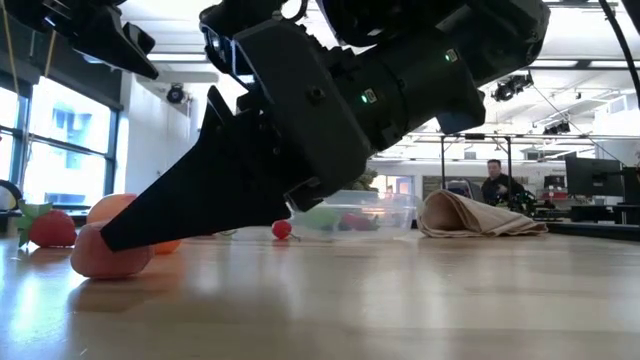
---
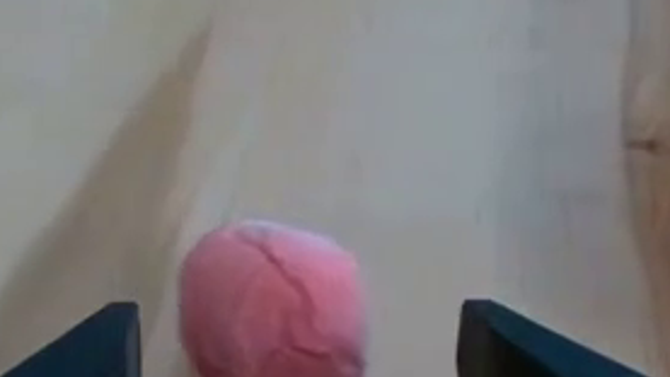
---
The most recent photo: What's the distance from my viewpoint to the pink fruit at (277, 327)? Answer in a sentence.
The pink fruit at (277, 327) sits about 116 mm away.
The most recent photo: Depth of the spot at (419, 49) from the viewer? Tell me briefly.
Estimated at 197 mm.
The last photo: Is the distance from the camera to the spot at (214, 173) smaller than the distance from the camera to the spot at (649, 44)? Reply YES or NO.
YES
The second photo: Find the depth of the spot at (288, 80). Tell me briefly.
Roughly 188 mm.
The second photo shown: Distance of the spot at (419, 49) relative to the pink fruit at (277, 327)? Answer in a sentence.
They're about 101 mm apart.
